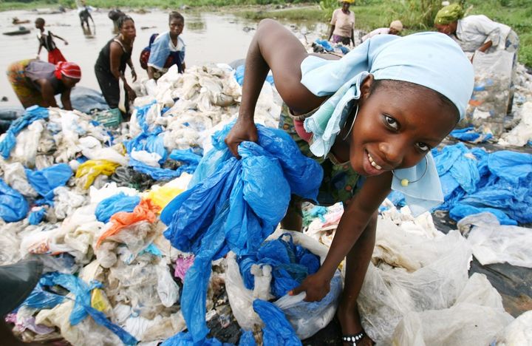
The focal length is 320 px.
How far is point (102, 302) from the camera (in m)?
1.853
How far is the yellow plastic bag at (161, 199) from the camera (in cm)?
236.4
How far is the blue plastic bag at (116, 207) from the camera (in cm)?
230.2
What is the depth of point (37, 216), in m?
2.672
